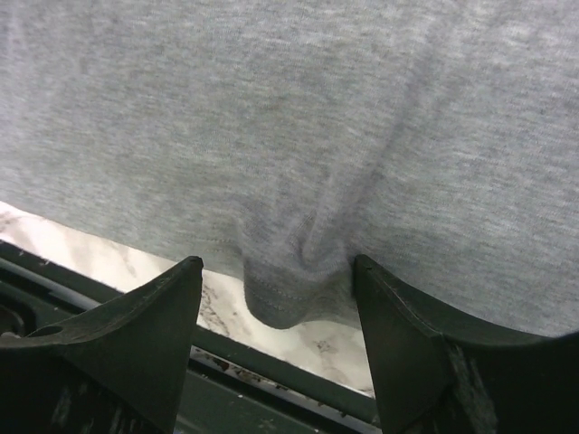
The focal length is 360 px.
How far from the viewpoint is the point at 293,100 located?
13.3 centimetres

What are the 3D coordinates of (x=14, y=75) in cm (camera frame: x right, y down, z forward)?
(-14.0, -7.3, 17.8)

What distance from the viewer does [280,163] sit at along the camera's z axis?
0.143 meters

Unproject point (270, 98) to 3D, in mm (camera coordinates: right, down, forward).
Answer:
(-8, -46, 136)

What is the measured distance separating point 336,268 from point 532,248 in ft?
0.224

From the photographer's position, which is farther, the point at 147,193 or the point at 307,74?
the point at 147,193

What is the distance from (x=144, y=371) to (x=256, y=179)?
0.083m

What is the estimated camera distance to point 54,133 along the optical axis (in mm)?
179

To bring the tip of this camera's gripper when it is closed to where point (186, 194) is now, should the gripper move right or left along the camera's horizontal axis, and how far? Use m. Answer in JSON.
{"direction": "left", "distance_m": 0.042}

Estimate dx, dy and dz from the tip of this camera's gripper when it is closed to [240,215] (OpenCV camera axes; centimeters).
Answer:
(-1.6, -2.1, 0.4)

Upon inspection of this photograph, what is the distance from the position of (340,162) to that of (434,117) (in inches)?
1.38

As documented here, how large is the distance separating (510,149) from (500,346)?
0.089m

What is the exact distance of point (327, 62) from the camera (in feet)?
0.409

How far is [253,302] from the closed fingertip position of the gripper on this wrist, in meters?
0.024

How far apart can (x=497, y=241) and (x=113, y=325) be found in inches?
4.66

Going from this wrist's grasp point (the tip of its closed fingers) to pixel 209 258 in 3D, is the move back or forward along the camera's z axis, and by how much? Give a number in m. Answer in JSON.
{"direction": "forward", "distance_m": 0.019}

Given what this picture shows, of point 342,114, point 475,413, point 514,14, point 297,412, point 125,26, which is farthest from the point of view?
point 297,412

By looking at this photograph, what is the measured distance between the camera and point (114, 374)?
7.6 centimetres

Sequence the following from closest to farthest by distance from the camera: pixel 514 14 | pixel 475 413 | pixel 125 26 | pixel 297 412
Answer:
1. pixel 475 413
2. pixel 514 14
3. pixel 125 26
4. pixel 297 412

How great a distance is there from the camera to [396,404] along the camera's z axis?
0.093 m

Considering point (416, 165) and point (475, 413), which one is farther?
point (416, 165)

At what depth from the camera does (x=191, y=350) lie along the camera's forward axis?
203 millimetres

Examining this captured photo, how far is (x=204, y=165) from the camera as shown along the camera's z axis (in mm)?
154

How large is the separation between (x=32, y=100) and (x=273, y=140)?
0.134 meters

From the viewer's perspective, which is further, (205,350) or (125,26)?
(205,350)

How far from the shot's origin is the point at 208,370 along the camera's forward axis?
0.672 ft

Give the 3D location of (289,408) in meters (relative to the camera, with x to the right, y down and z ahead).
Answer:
(-0.001, 0.103, 0.191)
